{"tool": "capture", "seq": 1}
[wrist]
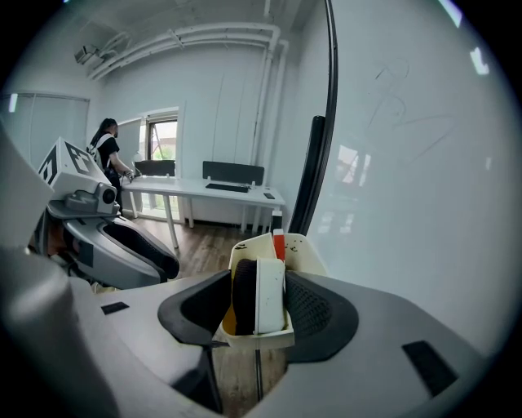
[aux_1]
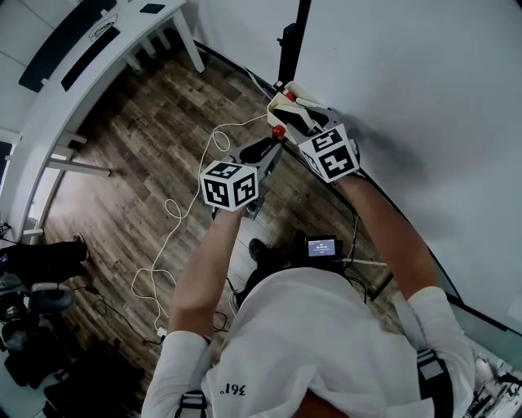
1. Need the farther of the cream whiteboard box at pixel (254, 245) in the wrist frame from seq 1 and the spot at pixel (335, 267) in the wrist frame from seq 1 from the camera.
cream whiteboard box at pixel (254, 245) in the wrist frame from seq 1
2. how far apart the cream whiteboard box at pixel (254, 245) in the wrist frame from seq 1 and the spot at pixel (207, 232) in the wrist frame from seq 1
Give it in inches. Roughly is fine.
72
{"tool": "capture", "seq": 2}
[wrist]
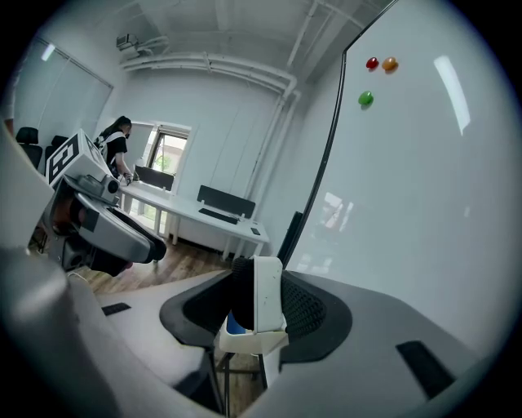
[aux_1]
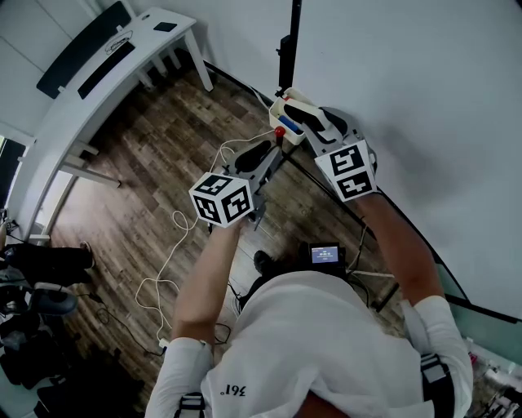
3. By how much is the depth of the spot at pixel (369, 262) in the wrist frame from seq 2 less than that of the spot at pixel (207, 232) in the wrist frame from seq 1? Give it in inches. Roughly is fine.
66
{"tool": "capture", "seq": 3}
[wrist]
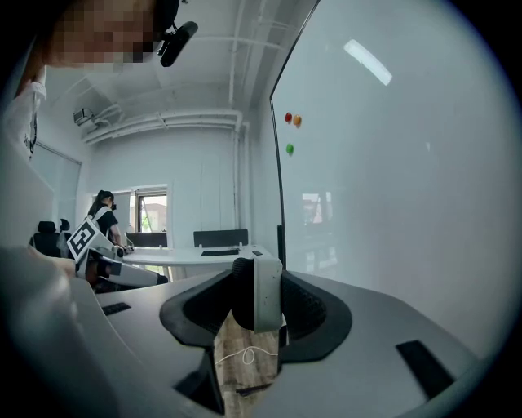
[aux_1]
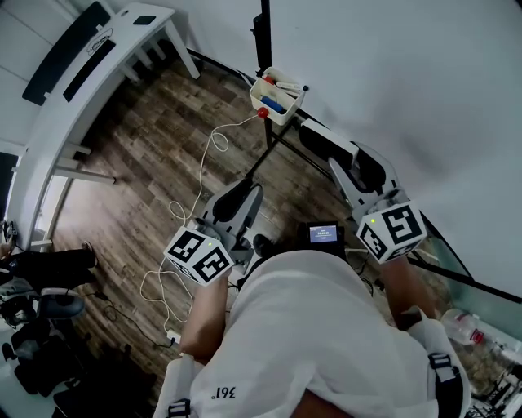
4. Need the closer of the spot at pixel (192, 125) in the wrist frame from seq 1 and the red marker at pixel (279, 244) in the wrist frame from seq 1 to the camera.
red marker at pixel (279, 244) in the wrist frame from seq 1
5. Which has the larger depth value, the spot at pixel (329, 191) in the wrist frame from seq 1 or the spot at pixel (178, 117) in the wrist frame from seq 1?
spot at pixel (178, 117) in the wrist frame from seq 1
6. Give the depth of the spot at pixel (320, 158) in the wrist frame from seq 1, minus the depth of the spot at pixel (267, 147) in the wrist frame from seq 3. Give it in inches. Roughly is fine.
-60
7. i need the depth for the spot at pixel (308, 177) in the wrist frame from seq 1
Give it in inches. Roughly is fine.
6
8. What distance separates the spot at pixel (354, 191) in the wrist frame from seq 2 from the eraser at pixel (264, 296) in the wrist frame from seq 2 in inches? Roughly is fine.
6
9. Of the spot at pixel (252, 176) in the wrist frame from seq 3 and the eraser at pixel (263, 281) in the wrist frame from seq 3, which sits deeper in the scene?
spot at pixel (252, 176) in the wrist frame from seq 3
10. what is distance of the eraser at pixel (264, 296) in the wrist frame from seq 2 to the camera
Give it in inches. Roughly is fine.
3
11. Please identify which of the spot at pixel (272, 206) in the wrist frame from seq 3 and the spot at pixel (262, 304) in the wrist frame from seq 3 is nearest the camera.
spot at pixel (262, 304) in the wrist frame from seq 3
